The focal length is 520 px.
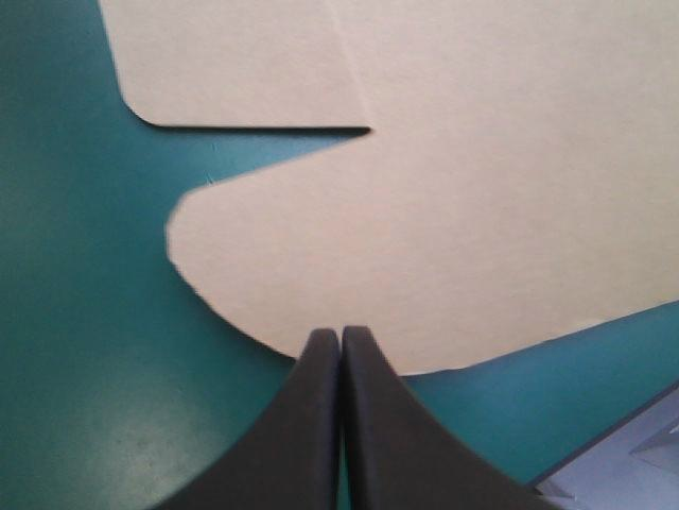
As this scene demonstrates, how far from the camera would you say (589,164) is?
0.221 metres

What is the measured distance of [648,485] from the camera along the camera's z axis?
20.4cm

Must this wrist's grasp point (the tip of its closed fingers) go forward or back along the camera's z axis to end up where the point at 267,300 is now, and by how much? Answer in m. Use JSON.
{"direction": "forward", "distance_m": 0.094}

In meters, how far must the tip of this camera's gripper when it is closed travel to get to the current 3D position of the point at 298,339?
0.093

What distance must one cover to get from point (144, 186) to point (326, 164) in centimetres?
7.7

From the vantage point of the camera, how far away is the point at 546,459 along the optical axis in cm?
20.3

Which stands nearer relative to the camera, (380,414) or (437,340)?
(380,414)

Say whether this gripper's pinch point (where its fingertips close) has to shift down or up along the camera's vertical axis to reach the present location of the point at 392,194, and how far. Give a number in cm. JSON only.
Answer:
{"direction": "up", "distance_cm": 4.6}

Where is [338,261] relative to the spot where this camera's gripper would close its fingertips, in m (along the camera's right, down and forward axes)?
(0.000, -0.018, 0.096)

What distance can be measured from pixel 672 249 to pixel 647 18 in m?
0.101

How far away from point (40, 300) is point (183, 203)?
6.9 cm

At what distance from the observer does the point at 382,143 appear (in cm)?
22.4

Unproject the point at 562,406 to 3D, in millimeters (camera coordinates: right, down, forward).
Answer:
(88, 69, 206)

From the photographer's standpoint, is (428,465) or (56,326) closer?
(428,465)

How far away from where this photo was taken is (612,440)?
0.207 metres

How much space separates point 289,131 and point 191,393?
11.5 centimetres

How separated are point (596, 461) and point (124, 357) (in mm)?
190

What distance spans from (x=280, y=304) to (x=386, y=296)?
1.70 inches

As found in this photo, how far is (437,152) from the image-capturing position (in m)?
0.223

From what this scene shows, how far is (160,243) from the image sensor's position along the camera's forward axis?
219 millimetres

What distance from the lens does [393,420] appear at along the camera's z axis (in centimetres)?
7.9

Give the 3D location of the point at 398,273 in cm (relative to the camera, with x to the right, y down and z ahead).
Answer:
(2.6, 1.8, 21.5)

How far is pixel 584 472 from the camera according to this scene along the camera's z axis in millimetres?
205

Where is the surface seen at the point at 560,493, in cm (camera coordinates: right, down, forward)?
(8.6, 10.2, 20.4)

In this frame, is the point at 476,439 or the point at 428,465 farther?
the point at 476,439
